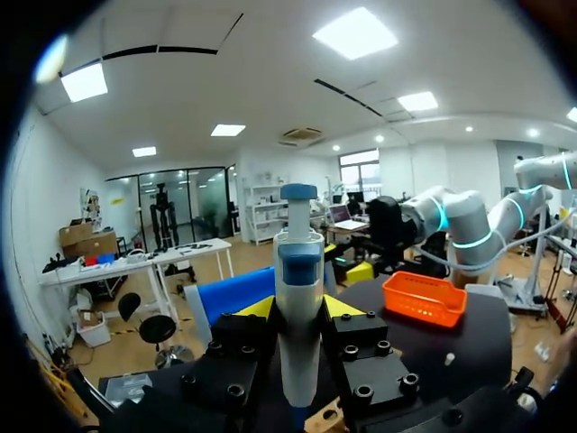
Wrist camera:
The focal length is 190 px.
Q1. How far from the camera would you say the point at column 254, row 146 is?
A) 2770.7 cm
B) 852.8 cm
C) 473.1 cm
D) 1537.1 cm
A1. C)

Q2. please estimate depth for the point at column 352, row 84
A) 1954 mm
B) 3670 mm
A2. A)

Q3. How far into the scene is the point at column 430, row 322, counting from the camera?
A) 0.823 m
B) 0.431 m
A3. B)

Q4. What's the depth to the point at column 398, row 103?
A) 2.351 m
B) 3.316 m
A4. A)

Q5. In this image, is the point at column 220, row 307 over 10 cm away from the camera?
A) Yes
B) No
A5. A)

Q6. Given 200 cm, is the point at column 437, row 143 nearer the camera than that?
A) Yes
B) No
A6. B)

